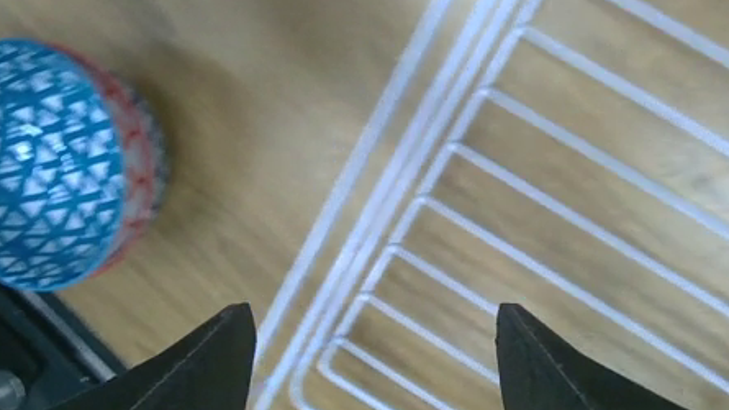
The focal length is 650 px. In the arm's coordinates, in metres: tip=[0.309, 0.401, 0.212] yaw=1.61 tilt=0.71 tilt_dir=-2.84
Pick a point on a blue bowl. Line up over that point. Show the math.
Blue bowl: at (25, 164)
Going straight down, the gripper lands at: (467, 204)
Offset right in the picture ≈ -0.236 m
Offset up in the picture ≈ 0.021 m
Picture right, in the arm's axes = (cos(yaw), sin(yaw)) = (cos(1.61), sin(1.61)) = (-0.039, 0.999)
Picture up, in the arm's axes = (-sin(yaw), cos(yaw)) = (-0.999, -0.039)
Move = offset right · picture right + offset up · picture up = -0.236 · (-0.039, 0.999) + 0.021 · (-0.999, -0.039) = (-0.012, -0.237) m
Target = tip + move = (0.309, 0.401) + (-0.012, -0.237) = (0.297, 0.164) m
Length of the move = √((-0.012)² + (-0.237)²) = 0.237 m
Already lined up (within 0.02 m)? 0.237 ≥ 0.02, so no
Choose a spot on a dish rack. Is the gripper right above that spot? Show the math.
Dish rack: at (674, 181)
Going straight down, the gripper lands at: (467, 204)
Offset right in the picture ≈ 0.100 m
Offset up in the picture ≈ 0.014 m
Picture right, in the arm's axes = (cos(yaw), sin(yaw)) = (cos(1.61), sin(1.61)) = (-0.039, 0.999)
Picture up, in the arm's axes = (-sin(yaw), cos(yaw)) = (-0.999, -0.039)
Move = offset right · picture right + offset up · picture up = 0.100 · (-0.039, 0.999) + 0.014 · (-0.999, -0.039) = (-0.018, 0.099) m
Target = tip + move = (0.309, 0.401) + (-0.018, 0.099) = (0.291, 0.500) m
Length of the move = √((-0.018)² + 0.099²) = 0.101 m
Lined up (within 0.02 m)? 0.101 ≥ 0.02, so no
